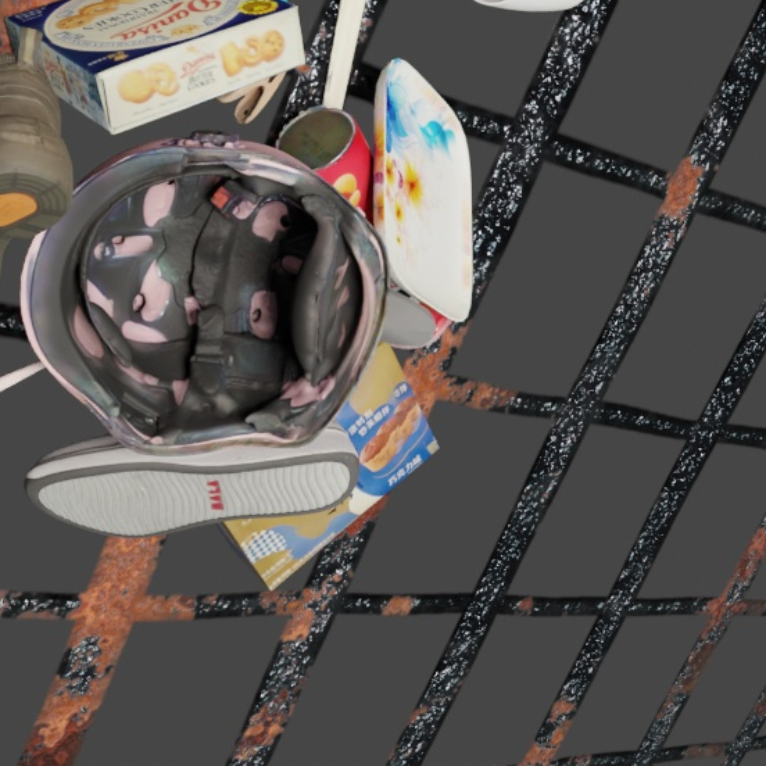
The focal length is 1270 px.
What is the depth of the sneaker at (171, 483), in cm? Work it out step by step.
Edges: (27, 494), (358, 472)
Actual size across the line of sight: about 26.4 cm
Size in pixels = sqrt((358 - 27)^2 + (494 - 472)^2) = 332 px
Depth = focal length * actual size / size in pixels = 1270 * 26.4 / 332 = 101.0 cm
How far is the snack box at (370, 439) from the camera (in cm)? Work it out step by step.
Edges: (238, 550), (413, 391)
Actual size across the line of sight: about 20.7 cm
Size in pixels = sqrt((413 - 238)^2 + (550 - 391)^2) = 236 px
Depth = focal length * actual size / size in pixels = 1270 * 20.7 / 236 = 111.4 cm
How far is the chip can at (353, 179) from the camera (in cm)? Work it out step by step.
Edges: (303, 111), (431, 343)
Actual size across the line of sight: about 21.3 cm
Size in pixels = sqrt((431 - 303)^2 + (343 - 111)^2) = 265 px
Depth = focal length * actual size / size in pixels = 1270 * 21.3 / 265 = 102.1 cm
